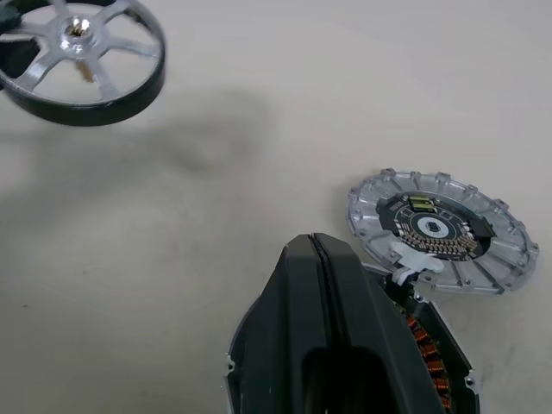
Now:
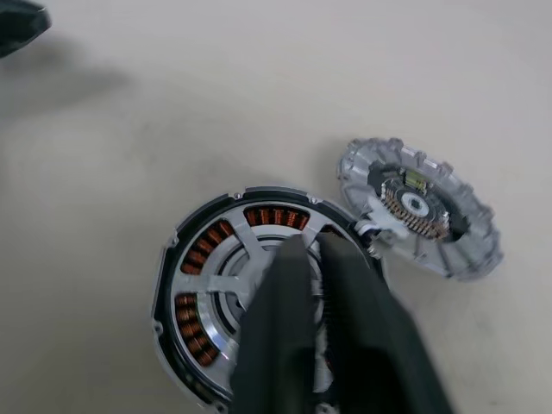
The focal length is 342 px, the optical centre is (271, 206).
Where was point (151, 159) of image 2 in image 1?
[169, 282]
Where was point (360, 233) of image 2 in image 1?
[399, 283]
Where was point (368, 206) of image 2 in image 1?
[396, 253]
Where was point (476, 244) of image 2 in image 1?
[507, 243]
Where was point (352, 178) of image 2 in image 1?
[367, 231]
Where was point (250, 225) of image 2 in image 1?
hidden
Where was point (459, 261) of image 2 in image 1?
[501, 270]
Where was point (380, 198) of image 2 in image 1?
[400, 237]
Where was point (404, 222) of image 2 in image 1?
[432, 251]
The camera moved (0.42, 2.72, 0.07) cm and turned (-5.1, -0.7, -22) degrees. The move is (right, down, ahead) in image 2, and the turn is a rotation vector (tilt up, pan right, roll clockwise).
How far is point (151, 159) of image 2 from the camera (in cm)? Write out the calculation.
In image 1: (169, 282)
Lens distortion: small
Without the rotation = (169, 282) rotated by (5.1, 0.7, 22) degrees = (159, 209)
Disparity in y = 209 - 159 = 50 px
Pixels from centre = 209 - 206 = 3 px
Depth = (focal length × move down - pixels from centre × move ahead) / disparity = (342 × 2.72 - 3 × 0.07) / 50 = (930.24 - 0.21) / 50 = 930.03 / 50 = 18.6 cm
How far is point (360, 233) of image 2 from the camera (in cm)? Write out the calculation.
In image 1: (399, 283)
Lens distortion: small
Without the rotation = (399, 283) rotated by (5.1, 0.7, 22) degrees = (369, 295)
Disparity in y = 295 - 233 = 62 px
Pixels from centre = 295 - 206 = 89 px
Depth = (focal length × move down - pixels from centre × move ahead) / disparity = (342 × 2.72 - 89 × 0.07) / 62 = (930.24 - 6.23) / 62 = 924.01 / 62 = 14.9 cm
